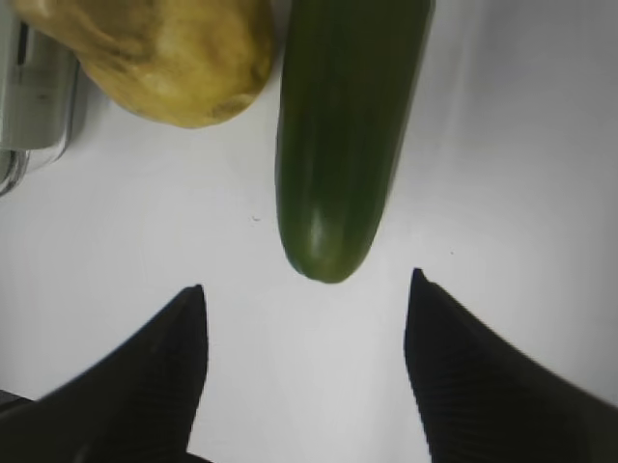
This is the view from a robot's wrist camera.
Question: Judge whether the spot at pixel (x=121, y=212) lies more than 0.5 meters away from the camera. Answer yes or no.
Answer: No

Question: Judge whether the spot at pixel (x=277, y=71) lies more than 0.3 meters away from the camera. Answer yes or no.
Answer: No

Question: Judge whether the spot at pixel (x=449, y=171) lies more than 0.085 meters away from the camera. Answer yes or no.
Answer: Yes

Question: Judge whether the spot at pixel (x=21, y=51) lies more than 0.07 meters away from the camera. Answer yes or no.
Answer: Yes

Question: Judge whether the spot at pixel (x=449, y=374) lies more than 0.15 meters away from the camera. Answer yes or no.
Answer: No

Question: Judge whether the spot at pixel (x=130, y=289) lies more than 0.1 meters away from the camera. Answer yes or no.
Answer: Yes

